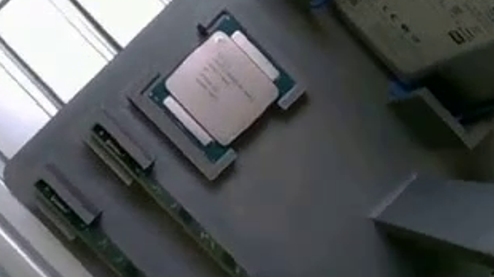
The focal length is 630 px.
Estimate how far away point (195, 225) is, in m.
0.294
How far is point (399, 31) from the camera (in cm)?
26.1
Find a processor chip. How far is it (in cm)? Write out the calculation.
Position in the image: (223, 88)
Edges: (190, 55), (256, 121)
Apparent size = sqrt((256 - 190)**2 + (121 - 55)**2) = 93 px
Physical size ~ 4.3 cm
Depth = focal length * physical size / apparent size = 630 * 4.3 / 93 = 29.1 cm
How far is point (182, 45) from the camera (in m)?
0.305
